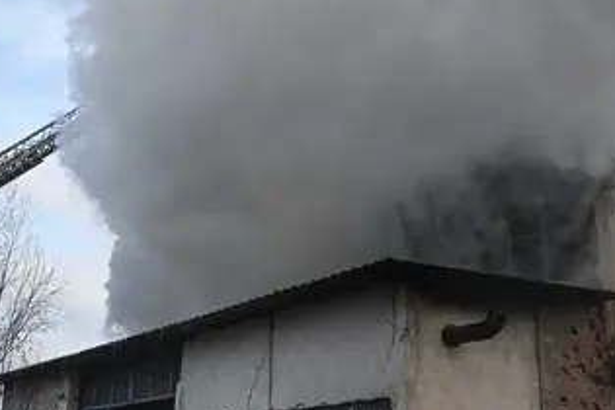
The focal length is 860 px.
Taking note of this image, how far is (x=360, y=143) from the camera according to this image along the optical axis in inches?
462

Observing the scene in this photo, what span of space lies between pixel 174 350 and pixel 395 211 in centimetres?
395

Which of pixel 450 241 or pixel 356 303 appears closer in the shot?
pixel 356 303

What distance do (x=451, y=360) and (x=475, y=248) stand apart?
8.85ft

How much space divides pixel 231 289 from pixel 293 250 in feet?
4.61

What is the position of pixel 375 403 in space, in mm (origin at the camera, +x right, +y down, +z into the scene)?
(744, 2167, 9389)

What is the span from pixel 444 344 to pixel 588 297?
226 cm

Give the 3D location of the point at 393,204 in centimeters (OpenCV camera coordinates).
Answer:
(119, -1, 1213)

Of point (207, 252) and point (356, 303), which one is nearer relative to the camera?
point (356, 303)

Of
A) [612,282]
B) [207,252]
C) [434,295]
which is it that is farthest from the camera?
[207,252]

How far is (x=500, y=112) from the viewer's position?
430 inches

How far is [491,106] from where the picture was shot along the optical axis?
10897mm

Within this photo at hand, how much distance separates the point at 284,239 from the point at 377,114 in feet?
8.30

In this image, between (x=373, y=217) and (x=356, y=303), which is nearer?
(x=356, y=303)

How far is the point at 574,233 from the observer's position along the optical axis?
11488mm

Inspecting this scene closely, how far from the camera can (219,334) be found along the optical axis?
12.0 m

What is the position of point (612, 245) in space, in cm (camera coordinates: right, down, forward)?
(402, 54, 1167)

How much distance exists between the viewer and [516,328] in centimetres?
1023

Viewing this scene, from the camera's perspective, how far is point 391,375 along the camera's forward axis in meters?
9.24

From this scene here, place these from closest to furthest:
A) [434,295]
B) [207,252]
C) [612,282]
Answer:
[434,295] → [612,282] → [207,252]

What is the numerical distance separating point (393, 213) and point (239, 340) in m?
2.80

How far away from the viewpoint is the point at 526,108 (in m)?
10.8

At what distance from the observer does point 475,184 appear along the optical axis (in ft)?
39.2
